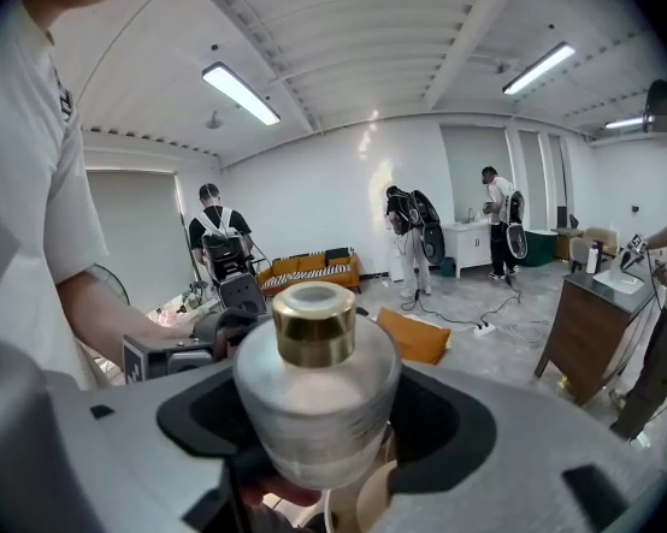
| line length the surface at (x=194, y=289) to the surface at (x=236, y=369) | 331 cm |
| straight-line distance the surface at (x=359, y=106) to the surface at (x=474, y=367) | 367 cm |
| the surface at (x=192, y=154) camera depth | 227 cm |
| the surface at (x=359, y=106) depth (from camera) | 241 cm |
